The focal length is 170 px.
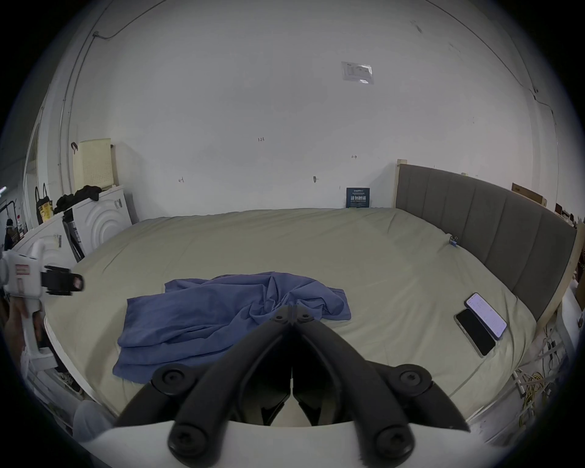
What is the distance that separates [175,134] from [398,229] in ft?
5.066

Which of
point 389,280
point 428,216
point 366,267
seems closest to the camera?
point 389,280

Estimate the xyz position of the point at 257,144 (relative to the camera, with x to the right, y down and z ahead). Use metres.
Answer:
(-0.227, -0.585, 1.018)

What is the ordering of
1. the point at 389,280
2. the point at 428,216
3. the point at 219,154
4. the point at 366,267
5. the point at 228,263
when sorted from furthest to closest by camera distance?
the point at 219,154 > the point at 428,216 > the point at 228,263 > the point at 366,267 > the point at 389,280

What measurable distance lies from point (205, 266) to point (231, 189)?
75.3 centimetres

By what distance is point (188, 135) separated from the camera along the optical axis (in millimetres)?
960

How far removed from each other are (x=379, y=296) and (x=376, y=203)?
3.183ft

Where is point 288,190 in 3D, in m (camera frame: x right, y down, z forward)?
(-0.027, -0.296, 1.147)

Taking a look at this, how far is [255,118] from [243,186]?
1.521 feet

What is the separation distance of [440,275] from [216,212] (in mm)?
1334

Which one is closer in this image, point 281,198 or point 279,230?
point 279,230

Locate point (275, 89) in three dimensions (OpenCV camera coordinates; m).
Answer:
(-0.111, -0.937, 0.861)

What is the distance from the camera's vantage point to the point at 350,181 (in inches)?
44.05

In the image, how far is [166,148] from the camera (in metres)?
0.983

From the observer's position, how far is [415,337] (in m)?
0.262

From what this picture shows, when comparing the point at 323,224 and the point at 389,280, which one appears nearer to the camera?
the point at 389,280

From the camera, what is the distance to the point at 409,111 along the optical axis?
87.1 cm

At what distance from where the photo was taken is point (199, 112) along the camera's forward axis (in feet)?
2.950

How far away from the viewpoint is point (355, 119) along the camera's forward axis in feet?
3.079

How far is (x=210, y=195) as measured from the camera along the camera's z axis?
1.147 meters

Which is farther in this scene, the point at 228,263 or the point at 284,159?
the point at 284,159

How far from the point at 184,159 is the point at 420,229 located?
1.525 meters

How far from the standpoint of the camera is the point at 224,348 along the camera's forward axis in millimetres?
275
